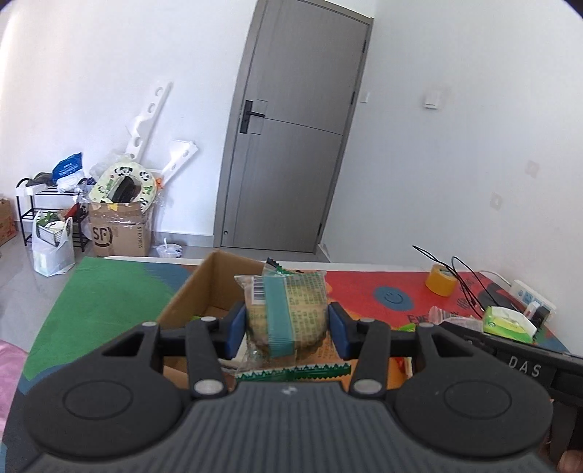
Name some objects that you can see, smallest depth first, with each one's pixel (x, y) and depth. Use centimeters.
- open cardboard box: [212, 289]; 39.0 cm
- yellow tape roll: [440, 281]; 59.7 cm
- blue plastic package: [68, 172]; 138.3 cm
- white perforated bracket: [140, 130]; 142.8 cm
- brown cardboard box: [118, 229]; 146.7 cm
- white perforated bracket: [181, 151]; 160.2 cm
- white plastic bag: [165, 250]; 169.3 cm
- gray door: [299, 93]; 170.0 cm

